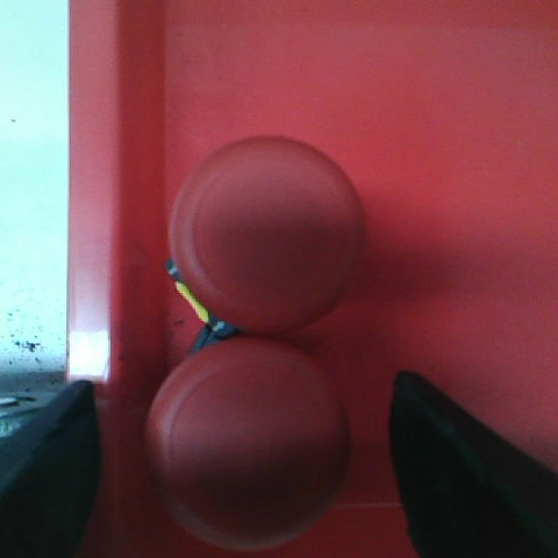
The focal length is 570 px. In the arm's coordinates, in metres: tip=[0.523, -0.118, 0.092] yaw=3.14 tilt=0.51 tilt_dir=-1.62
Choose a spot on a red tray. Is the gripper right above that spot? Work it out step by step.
Red tray: pixel (480, 174)
Spot straight below the gripper: (257, 422)
Gap right in the picture ≈ 0.078 m
Gap up in the picture ≈ 0.071 m
Picture right, in the arm's axes = (cos(yaw), sin(yaw)) = (cos(3.14), sin(3.14)) = (-1.000, 0.002)
Picture up, in the arm's axes = (-sin(yaw), cos(yaw)) = (-0.002, -1.000)
Move = gap right * picture right + gap up * picture up = 0.078 * (-1.000, 0.002) + 0.071 * (-0.002, -1.000) = (-0.078, -0.071) m
Target = tip + move = (0.523, -0.118) + (-0.078, -0.071) = (0.445, -0.189) m
Distance to move = sqrt((-0.078)^2 + (-0.071)^2) = 0.105 m
Lined up (within 0.02 m)? 0.105 >= 0.02, so no
